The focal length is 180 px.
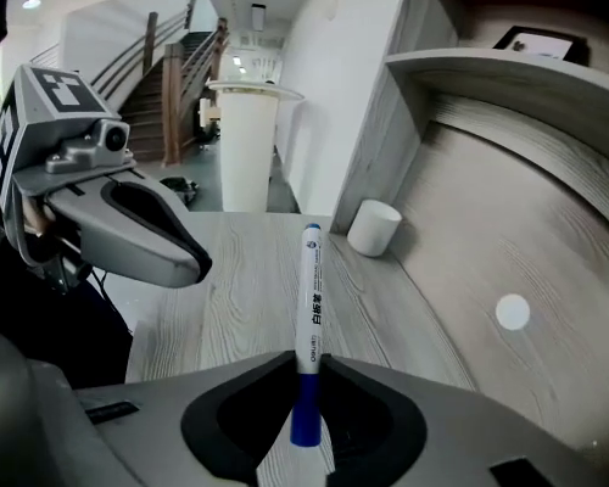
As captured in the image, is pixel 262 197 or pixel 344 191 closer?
pixel 344 191

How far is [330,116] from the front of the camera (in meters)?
0.750

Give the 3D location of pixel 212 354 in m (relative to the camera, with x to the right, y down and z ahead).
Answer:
(-0.103, 0.122, 0.171)

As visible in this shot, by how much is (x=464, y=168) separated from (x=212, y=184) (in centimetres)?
174.9

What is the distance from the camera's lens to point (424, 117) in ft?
0.876

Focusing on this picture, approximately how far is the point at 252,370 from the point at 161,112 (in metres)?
2.482

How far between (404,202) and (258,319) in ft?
1.163

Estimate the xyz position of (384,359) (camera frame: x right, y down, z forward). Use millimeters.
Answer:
(103, 149, 198)

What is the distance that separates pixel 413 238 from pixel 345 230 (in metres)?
0.145

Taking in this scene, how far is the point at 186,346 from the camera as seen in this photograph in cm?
17.0

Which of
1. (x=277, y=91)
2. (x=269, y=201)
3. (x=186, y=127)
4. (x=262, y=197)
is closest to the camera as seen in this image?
(x=277, y=91)

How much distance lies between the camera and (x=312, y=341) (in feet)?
0.352

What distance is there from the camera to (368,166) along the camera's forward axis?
0.316 meters

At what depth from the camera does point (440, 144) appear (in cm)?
26.4

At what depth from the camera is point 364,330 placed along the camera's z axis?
0.229 metres

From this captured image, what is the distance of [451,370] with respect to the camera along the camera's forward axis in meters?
0.188

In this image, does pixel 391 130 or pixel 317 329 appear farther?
pixel 391 130

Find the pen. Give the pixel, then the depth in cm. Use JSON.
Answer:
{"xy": [312, 296], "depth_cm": 12.1}
